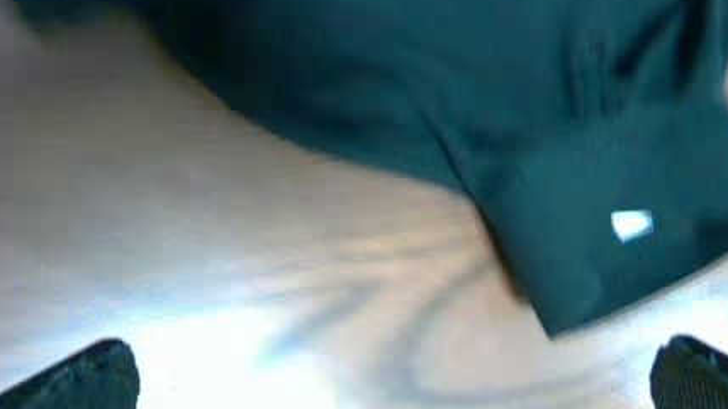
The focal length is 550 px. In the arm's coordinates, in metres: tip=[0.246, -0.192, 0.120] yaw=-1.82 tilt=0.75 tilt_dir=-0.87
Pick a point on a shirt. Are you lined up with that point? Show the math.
Shirt: pixel (411, 36)
Where the gripper would land if lowered vertically: (230, 300)
Error right in the image ~ 0.073 m
Error up in the image ~ 0.117 m
Image right, in the arm's axes = (cos(yaw), sin(yaw)) = (cos(-1.82), sin(-1.82)) = (-0.247, -0.969)
Image up, in the arm's axes = (-sin(yaw), cos(yaw)) = (0.969, -0.247)
Move = error right * image right + error up * image up = 0.073 * (-0.247, -0.969) + 0.117 * (0.969, -0.247) = (0.095, -0.100) m
Goal = tip + move = (0.246, -0.192) + (0.095, -0.100) = (0.341, -0.292) m
Distance to move = sqrt(0.095**2 + (-0.100)**2) = 0.138 m
Lined up (within 0.02 m)? 0.138 >= 0.02, so no
